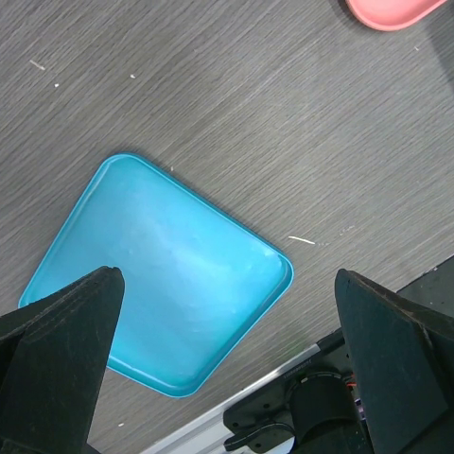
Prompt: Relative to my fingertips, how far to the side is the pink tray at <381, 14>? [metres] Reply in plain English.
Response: From here, 0.107 meters right.

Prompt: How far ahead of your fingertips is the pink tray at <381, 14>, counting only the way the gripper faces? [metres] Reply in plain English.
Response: Around 0.198 meters to go.

